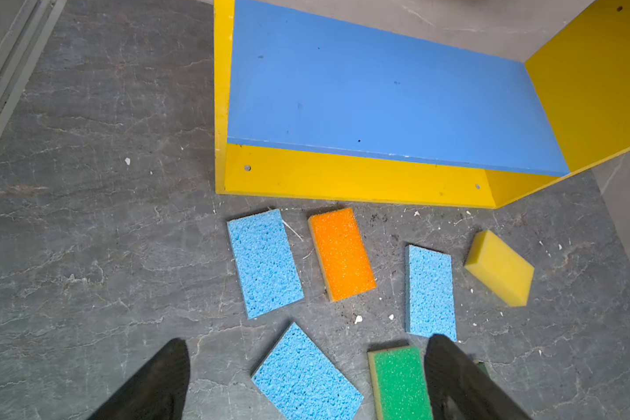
From the wrist camera's view, if the gripper slides left, is it moving toward or away from the orange sponge at (343, 257)?
[A] away from
[B] toward
Answer: A
Would you agree or disagree that, from the camera's view, the scourer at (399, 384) is not on the gripper's right?
[A] disagree
[B] agree
Answer: A
Suppose the photo is turned upside down. Does the light blue sponge at (431, 314) end up nearer the top than the scourer?
[A] yes
[B] no
Answer: B
After exchanging the two side halves of this picture, would the left half contain the light blue sponge at (431, 314)?
[A] no
[B] yes
Answer: B
Would a rightward sideways sweep of the gripper, in the camera's view, be the direction that could clip the orange sponge at (343, 257)?
[A] yes
[B] no
Answer: A
From the camera's view, which side of the gripper, right or left, is the same side the light blue sponge at (431, 314) is on?
[A] left
[B] right
Answer: B
